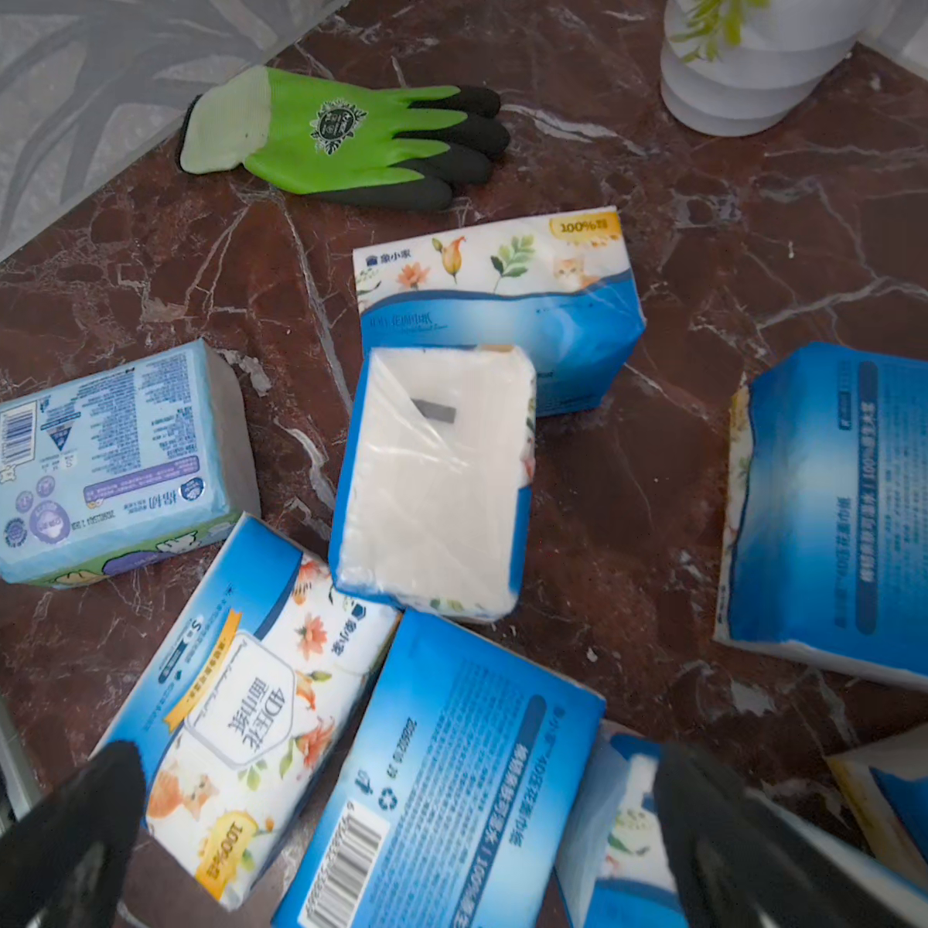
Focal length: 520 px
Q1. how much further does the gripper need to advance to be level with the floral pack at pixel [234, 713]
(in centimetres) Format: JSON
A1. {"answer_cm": 9.5}

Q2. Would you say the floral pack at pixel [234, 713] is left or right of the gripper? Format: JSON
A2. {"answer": "left"}

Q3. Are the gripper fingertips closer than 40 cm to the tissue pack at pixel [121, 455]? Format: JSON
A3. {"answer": true}

